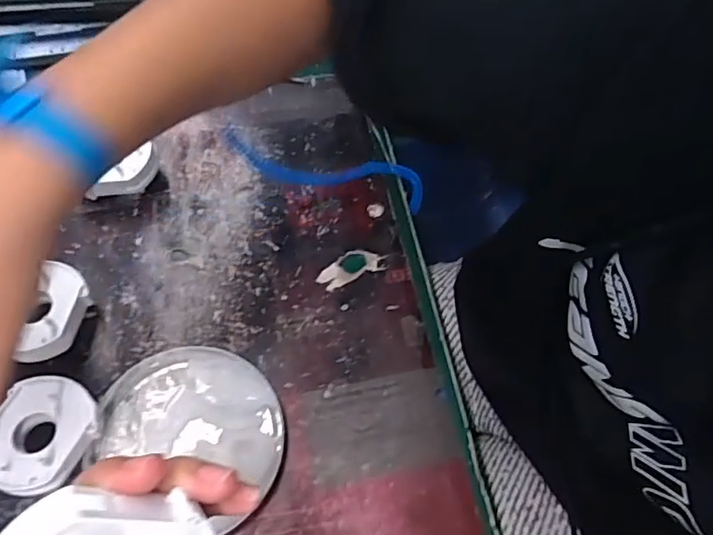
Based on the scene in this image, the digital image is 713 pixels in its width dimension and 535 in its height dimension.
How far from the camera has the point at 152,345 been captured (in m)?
0.413

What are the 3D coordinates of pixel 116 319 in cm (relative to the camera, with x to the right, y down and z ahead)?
(-18.4, 4.0, 41.8)

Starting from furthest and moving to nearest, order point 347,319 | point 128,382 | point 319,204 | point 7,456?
point 319,204
point 347,319
point 128,382
point 7,456

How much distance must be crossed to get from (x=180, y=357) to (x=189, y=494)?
219 mm

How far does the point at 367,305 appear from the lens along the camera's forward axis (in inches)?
17.31

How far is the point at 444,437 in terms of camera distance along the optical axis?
0.402m

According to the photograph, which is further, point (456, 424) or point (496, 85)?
point (456, 424)

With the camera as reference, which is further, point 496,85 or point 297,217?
point 297,217

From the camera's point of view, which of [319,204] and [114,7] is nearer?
[319,204]

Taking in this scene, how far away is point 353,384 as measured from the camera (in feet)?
1.349

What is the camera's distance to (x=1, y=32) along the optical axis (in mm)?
524

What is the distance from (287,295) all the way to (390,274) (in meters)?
0.087

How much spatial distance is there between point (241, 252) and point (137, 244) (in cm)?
8.4

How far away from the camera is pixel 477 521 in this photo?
0.380 m

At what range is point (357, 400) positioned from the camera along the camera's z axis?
0.407 metres

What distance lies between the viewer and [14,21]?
51.8 cm

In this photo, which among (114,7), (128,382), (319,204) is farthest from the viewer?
(114,7)

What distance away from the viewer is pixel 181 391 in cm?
39.8

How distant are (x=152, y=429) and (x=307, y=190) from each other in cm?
23.0

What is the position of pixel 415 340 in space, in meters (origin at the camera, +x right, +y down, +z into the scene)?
(0.046, 0.057, 0.430)

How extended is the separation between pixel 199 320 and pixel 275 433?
0.107 m

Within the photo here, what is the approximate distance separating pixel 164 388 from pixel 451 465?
0.708ft

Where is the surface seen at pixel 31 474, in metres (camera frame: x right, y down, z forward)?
(-0.200, 0.127, 0.335)
